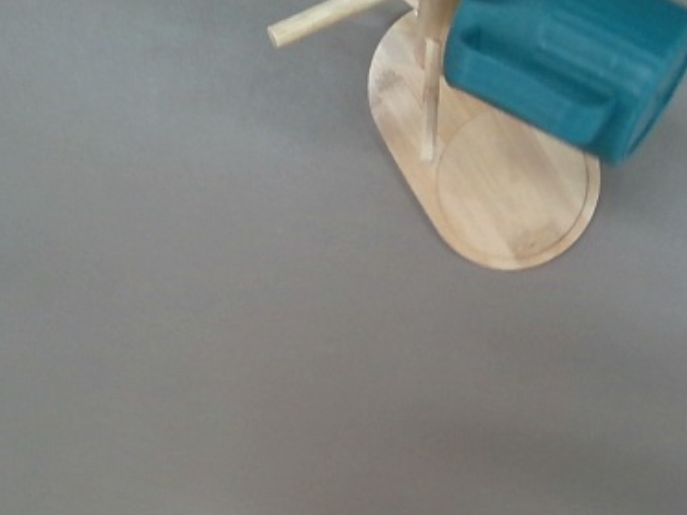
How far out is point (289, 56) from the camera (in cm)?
57.7

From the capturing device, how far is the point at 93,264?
1.977ft

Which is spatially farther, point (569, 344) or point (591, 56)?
point (569, 344)

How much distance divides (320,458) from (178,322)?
0.547 ft

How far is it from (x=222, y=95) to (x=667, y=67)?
0.364 meters

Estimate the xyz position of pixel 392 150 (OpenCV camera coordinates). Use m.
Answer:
(0.039, -0.082, 0.569)

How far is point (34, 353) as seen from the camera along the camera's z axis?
2.010 ft

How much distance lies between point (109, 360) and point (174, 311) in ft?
0.234

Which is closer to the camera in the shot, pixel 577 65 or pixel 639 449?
pixel 577 65

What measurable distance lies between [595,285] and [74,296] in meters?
0.430

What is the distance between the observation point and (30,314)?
0.610 metres

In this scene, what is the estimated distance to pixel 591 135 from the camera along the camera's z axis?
1.062ft

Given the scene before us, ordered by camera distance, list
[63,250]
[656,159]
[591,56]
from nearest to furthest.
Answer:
1. [591,56]
2. [656,159]
3. [63,250]

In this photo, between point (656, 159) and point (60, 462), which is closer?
point (656, 159)

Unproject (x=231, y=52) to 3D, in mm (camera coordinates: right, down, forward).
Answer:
(-86, -158, 580)

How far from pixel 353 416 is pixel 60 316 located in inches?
10.20

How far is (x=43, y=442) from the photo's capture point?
0.620m

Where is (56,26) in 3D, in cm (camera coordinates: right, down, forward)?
(-22.2, -17.7, 58.7)

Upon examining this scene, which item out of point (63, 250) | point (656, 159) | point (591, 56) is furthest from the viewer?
point (63, 250)

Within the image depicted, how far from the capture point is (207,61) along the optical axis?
22.91 inches

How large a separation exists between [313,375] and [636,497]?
0.984 feet

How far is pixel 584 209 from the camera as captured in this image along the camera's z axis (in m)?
0.562

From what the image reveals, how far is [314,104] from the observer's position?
0.579 m
